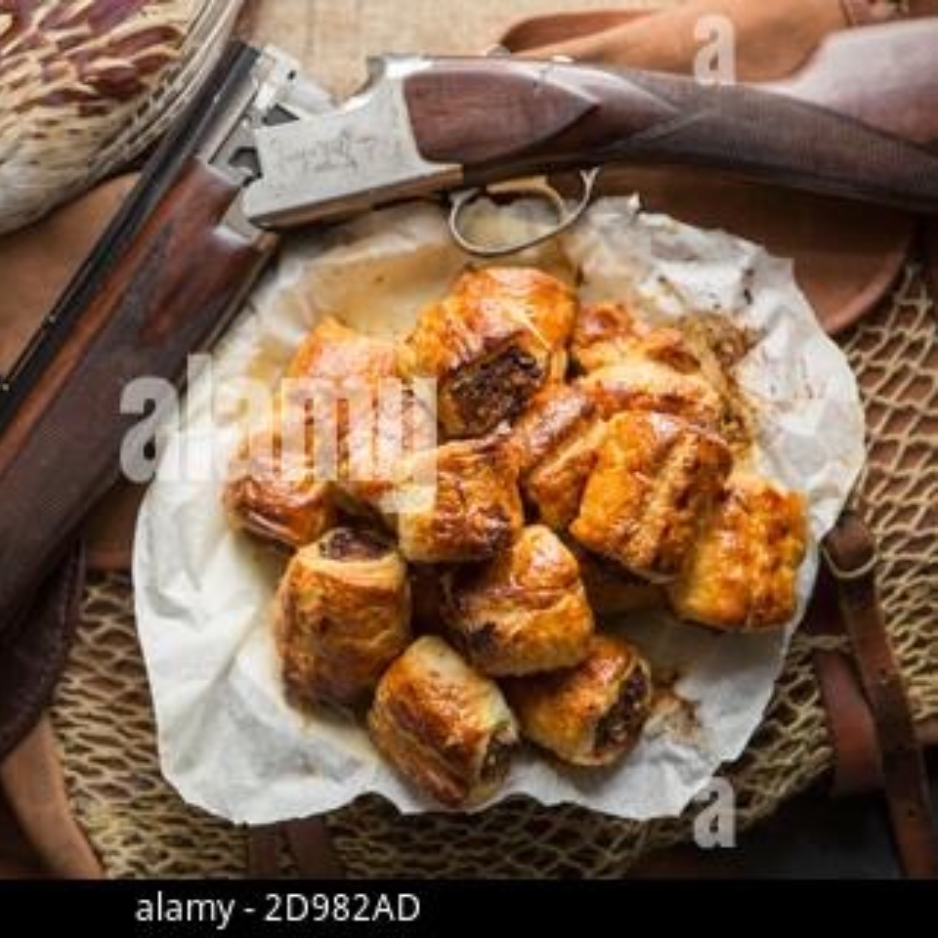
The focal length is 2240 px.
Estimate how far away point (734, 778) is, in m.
0.999
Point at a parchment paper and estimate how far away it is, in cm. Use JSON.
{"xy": [241, 575], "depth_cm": 97.6}
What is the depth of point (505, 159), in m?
0.958
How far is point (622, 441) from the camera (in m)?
0.919
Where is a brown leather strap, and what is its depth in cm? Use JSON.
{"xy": [842, 696], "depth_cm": 100.0}
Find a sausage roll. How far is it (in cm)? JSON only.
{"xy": [356, 408], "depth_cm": 94.6}
